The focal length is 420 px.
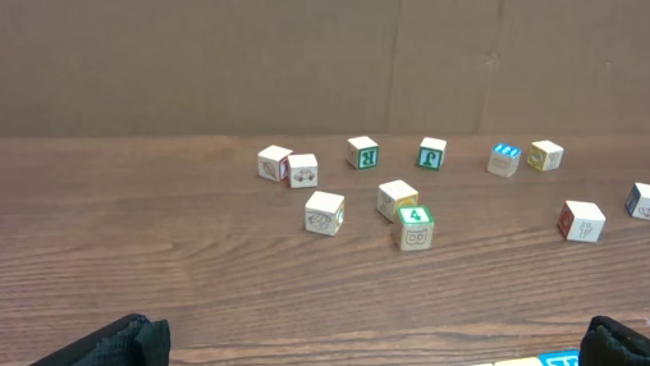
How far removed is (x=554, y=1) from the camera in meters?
0.563

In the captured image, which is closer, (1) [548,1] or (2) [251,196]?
(2) [251,196]

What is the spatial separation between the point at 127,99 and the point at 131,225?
264mm

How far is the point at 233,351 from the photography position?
0.945 feet

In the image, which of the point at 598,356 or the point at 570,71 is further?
the point at 570,71

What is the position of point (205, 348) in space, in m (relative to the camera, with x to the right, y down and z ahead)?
(-0.082, 0.115, 0.290)

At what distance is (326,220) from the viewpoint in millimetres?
397

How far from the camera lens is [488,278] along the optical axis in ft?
1.159

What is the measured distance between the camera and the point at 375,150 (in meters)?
0.523

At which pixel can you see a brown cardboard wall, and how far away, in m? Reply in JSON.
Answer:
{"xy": [357, 39], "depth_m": 0.575}

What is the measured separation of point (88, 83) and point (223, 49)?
0.631 feet

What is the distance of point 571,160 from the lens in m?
0.566

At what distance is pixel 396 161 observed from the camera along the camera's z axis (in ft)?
1.807

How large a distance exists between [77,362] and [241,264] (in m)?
0.301

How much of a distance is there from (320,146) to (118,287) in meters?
0.322

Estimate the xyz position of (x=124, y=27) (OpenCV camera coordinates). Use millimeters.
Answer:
(-259, -202, 564)

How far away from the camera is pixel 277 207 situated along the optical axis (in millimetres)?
448

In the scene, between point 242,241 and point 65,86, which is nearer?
point 242,241
